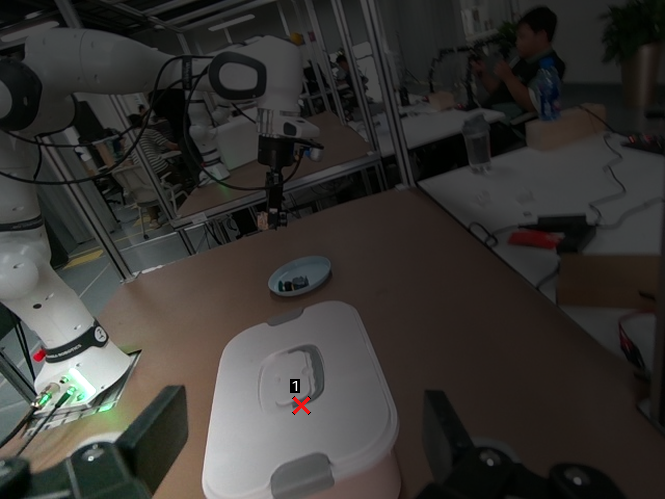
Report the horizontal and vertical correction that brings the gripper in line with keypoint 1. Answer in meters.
0.028 m to the left, then 0.174 m down
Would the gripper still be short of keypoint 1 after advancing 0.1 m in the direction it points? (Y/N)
Y
